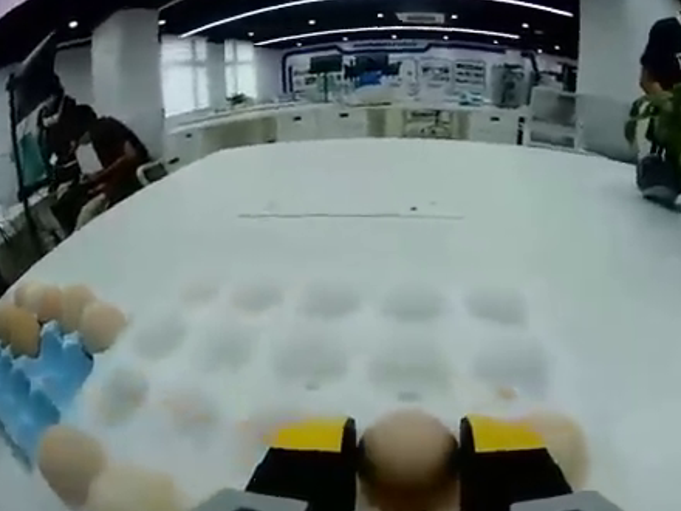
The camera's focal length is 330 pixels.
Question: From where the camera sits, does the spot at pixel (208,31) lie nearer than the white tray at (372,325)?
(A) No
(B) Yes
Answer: (A) No

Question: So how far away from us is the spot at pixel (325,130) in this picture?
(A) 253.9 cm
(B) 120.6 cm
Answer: (A) 253.9 cm

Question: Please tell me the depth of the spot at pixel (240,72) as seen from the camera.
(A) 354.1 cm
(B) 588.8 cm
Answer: (B) 588.8 cm

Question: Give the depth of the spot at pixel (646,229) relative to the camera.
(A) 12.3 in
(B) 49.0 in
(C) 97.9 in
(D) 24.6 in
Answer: (A) 12.3 in

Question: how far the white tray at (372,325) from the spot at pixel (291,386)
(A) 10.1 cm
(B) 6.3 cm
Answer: (B) 6.3 cm

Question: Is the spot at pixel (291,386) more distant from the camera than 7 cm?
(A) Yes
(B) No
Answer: (A) Yes

